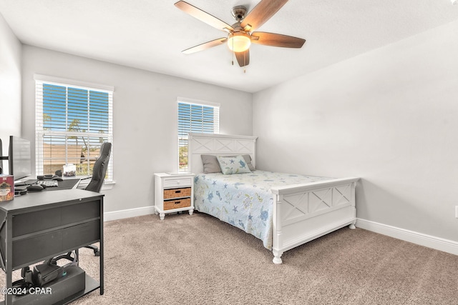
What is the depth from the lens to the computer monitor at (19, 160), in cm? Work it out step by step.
Edge pixels: (16, 136), (16, 180)
Physical size parallel to the image plane ≈ 36.4 cm
Size in the image = 180 - 136 = 44 px
Focal length ≈ 220 px
Depth = focal length · physical size / size in the image = 220 · 36.4 / 44 = 182.0 cm
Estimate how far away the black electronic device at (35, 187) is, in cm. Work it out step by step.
Edge pixels: (26, 188), (44, 187)
Physical size parallel to the image plane ≈ 13.3 cm
Size in the image = √((44 - 26)² + (188 - 187)²) = 18 px
Depth = focal length · physical size / size in the image = 220 · 13.3 / 18 = 162.6 cm
